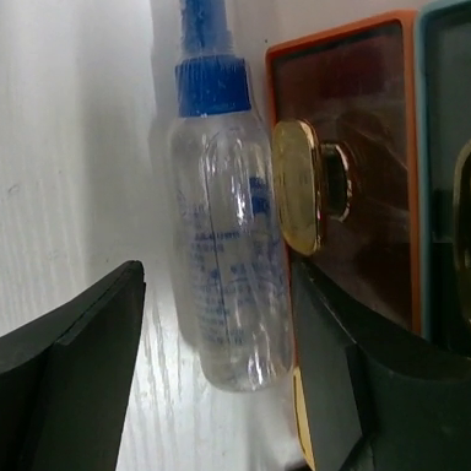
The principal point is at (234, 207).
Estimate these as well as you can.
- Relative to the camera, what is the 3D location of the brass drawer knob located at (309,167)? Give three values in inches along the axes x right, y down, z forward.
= 0.8, -0.4, 5.1
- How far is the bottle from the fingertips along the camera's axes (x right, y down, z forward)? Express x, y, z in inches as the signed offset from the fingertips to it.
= 0.0, -1.5, -0.1
